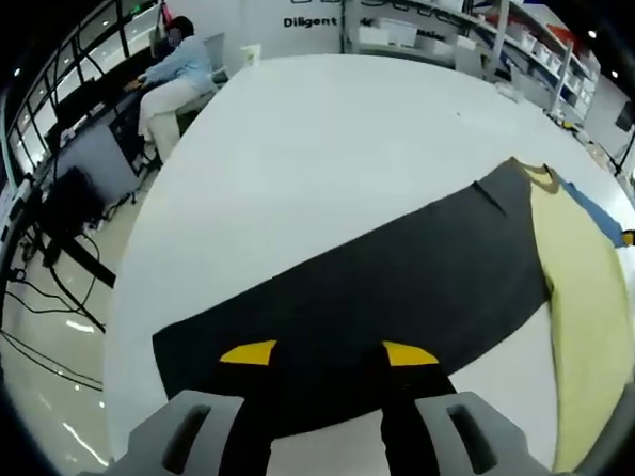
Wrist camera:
Is distance camera to point column 359, row 327 smaller than 2.3 inches? Write 1 for yes and 0 for no.
Answer: 0
Report the depth value at point column 168, row 314. Report lengths in inches. No need to be exact. Answer in a sentence.
Answer: The range from the camera to point column 168, row 314 is 6 inches.
How far away from the viewer does the white table at column 302, row 148 sit (inches)? No need to be exact. Answer in a sentence.
Answer: The camera depth at the white table at column 302, row 148 is 10 inches.
